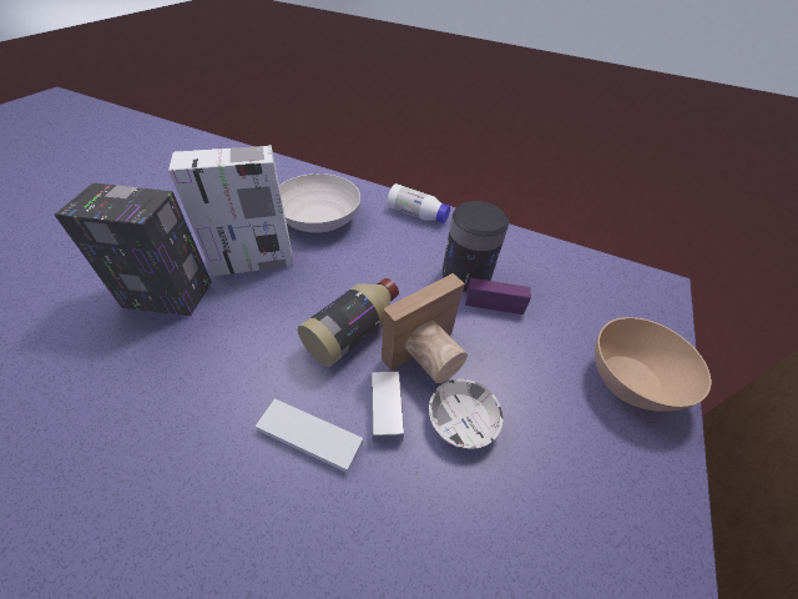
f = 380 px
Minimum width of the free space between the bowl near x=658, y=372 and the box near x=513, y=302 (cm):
9.1
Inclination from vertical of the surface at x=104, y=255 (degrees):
0
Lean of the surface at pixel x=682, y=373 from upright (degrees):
29
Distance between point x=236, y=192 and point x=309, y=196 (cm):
21.8
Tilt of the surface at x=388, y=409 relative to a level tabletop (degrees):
0
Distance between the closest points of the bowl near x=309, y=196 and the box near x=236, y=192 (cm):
1.3
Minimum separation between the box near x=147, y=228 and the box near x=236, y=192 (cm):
1.2
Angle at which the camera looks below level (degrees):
47
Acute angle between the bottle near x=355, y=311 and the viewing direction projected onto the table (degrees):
38
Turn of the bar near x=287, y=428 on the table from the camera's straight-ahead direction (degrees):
71
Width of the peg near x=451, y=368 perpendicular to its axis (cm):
4.7
